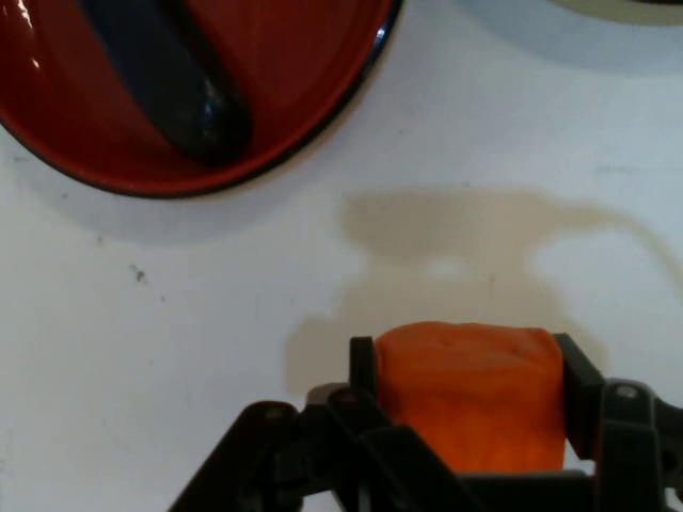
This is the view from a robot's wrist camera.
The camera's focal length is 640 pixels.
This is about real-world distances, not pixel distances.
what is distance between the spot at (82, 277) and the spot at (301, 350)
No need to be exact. 13 cm
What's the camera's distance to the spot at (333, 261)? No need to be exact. 31 cm
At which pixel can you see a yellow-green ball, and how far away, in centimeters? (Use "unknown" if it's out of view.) unknown
